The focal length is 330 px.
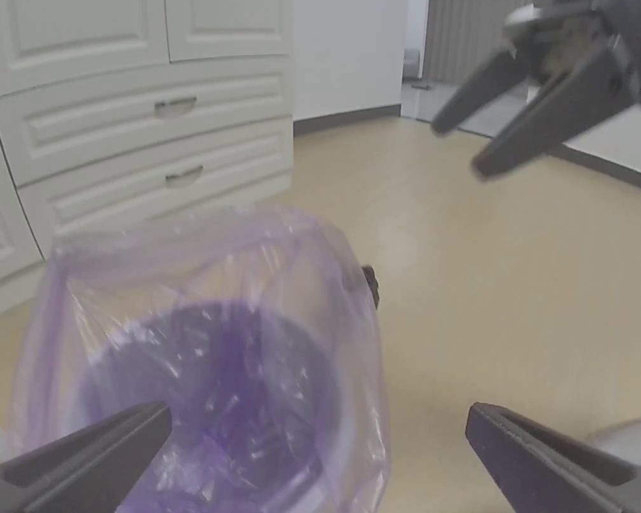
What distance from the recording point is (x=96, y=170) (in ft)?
2.080

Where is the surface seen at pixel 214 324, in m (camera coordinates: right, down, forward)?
(-0.106, 0.069, 0.319)

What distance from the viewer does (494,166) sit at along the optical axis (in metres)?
0.121

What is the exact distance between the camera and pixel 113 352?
260 millimetres

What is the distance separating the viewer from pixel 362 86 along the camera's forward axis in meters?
2.014

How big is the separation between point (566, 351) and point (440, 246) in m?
0.410

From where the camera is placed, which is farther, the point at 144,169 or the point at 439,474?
the point at 144,169

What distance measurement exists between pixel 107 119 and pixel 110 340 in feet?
1.897

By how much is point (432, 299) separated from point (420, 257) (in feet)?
0.537

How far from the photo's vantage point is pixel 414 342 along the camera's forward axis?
58.2 cm

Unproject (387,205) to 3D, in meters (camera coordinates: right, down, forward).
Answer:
(0.220, -0.166, 1.059)

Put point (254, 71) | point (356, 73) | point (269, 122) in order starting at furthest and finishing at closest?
point (356, 73)
point (269, 122)
point (254, 71)

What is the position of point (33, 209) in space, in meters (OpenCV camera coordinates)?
(-0.614, -0.097, 0.557)

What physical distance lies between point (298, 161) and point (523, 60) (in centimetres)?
132.7

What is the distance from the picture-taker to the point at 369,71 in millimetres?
2001

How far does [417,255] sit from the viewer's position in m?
0.820

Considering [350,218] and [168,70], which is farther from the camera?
[350,218]

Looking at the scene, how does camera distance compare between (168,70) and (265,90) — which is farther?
(265,90)

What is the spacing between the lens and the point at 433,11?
17.470 feet

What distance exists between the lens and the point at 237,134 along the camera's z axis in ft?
2.889

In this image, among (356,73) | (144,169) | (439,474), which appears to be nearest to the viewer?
(439,474)

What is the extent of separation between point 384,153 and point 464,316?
1140 mm

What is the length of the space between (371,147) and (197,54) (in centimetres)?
112.3
